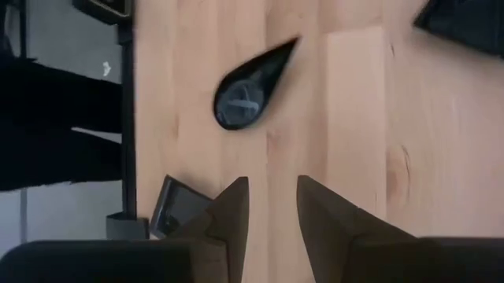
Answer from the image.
Along its own axes, the gripper should go toward the square plate @ (175,206) by 79 mm left and 80 mm down.
The separation between the fingertips and the teardrop plate @ (250,82) measures 117 mm.
Along where the gripper points, the separation between its tips and the square plate @ (175,206) is 103 mm.
